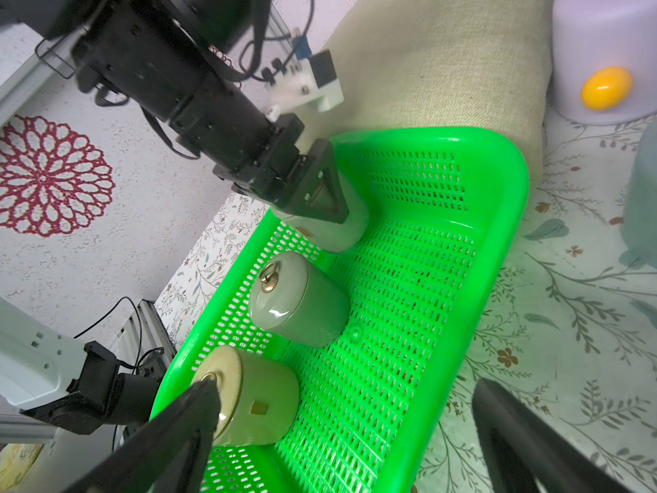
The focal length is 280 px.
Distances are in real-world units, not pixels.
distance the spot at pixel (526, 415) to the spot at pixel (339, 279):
293 millimetres.
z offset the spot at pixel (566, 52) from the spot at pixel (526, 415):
153 millimetres.
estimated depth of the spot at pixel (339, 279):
362 millimetres.
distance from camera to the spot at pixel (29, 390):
332 millimetres.
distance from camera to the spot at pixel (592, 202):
230 millimetres.
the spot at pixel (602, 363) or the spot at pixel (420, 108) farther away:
The spot at pixel (420, 108).
